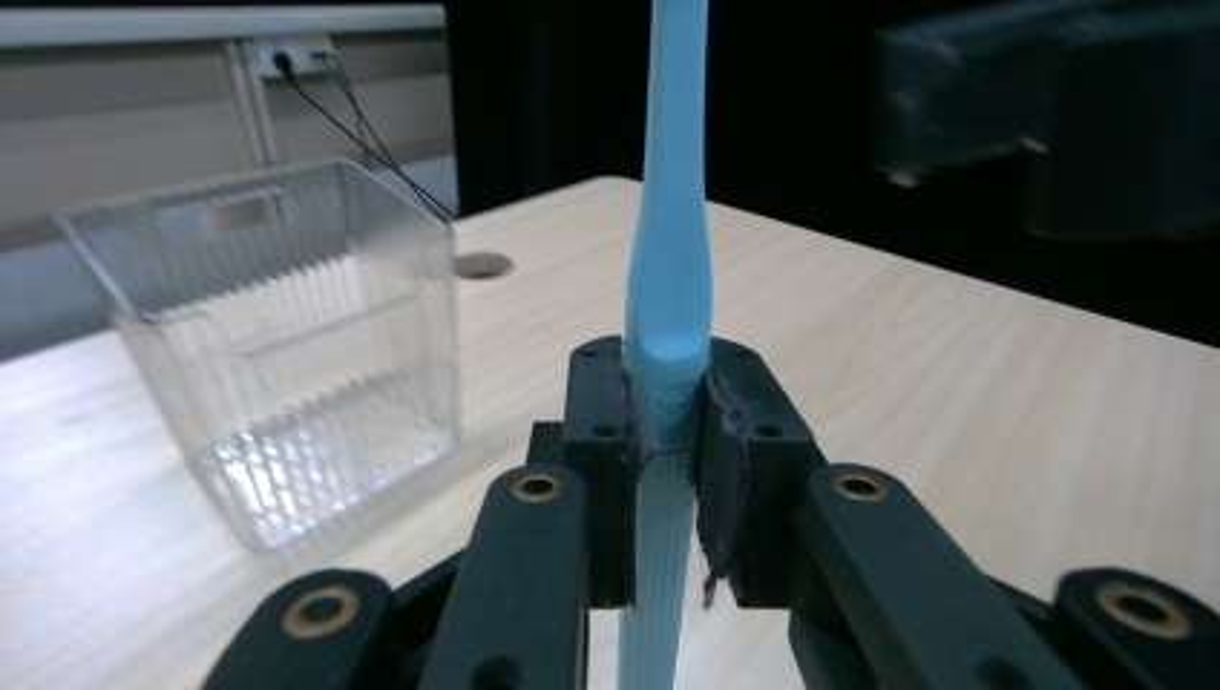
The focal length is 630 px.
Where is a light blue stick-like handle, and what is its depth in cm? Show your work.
Location: (666, 346)
Endpoints: (625, 342), (708, 347)
Size in pixels = √((708 - 625)² + (347 - 342)²) = 83 px
Actual size ≈ 1.2 cm
Distance from the camera = focal length × actual size / size in pixels = 630 × 1.2 / 83 = 9.1 cm
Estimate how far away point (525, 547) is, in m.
0.06
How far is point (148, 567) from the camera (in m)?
0.23
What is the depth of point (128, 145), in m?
1.26
